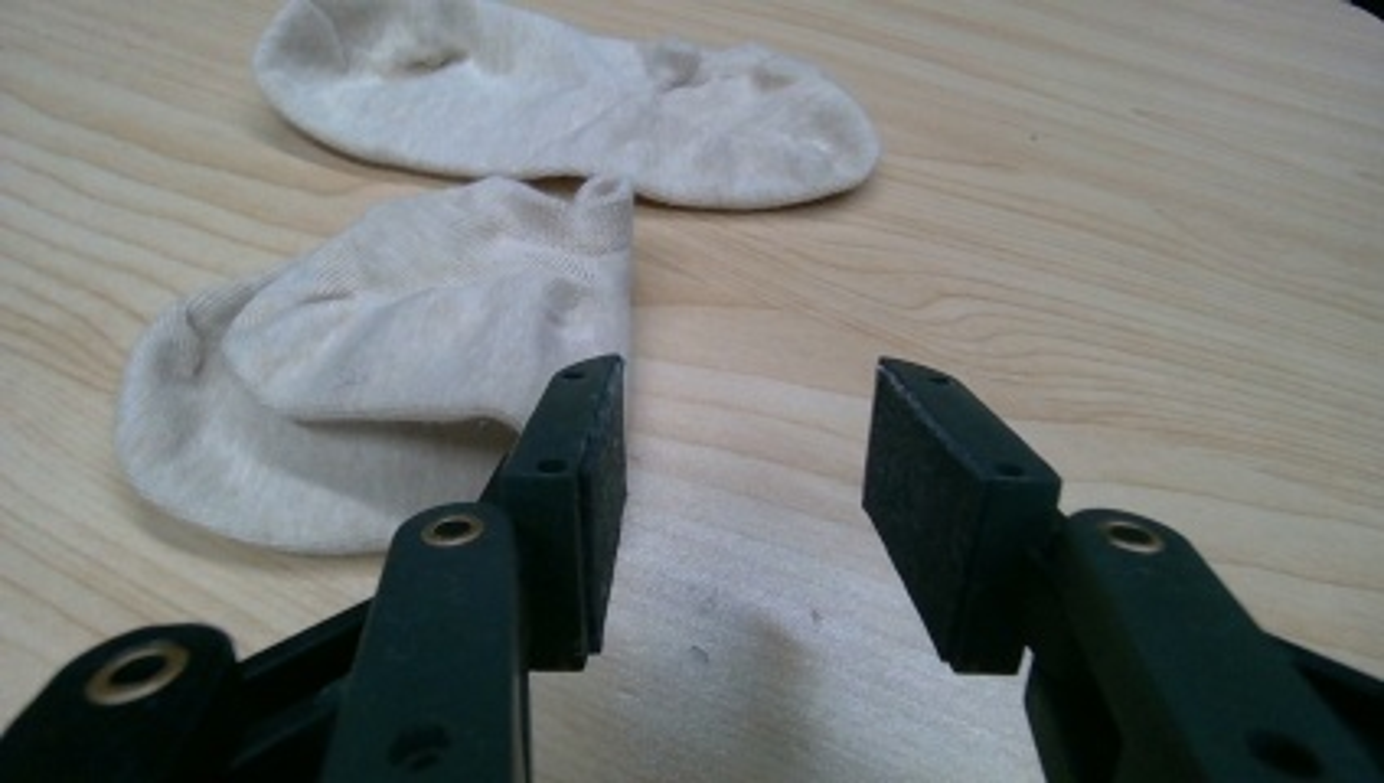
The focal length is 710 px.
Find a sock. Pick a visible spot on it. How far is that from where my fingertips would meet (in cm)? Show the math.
Where the fingertips would meet: pixel (747, 432), depth ≈ 11.2 cm
Sock: pixel (465, 89), depth ≈ 21.2 cm
Forward = object depth − fingertip depth = 21.2 − 11.2 = 10.0 cm
Right of the fingertips ≈ -7.7 cm
Down from the fingertips ≈ -9.7 cm
Total distance = √(forward² + right² + down²) = √(10.0² + (-7.7)² + (-9.7)²) = 15.9 cm
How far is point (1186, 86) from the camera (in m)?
0.271
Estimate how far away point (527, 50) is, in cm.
22.4
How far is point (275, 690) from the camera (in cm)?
6.1
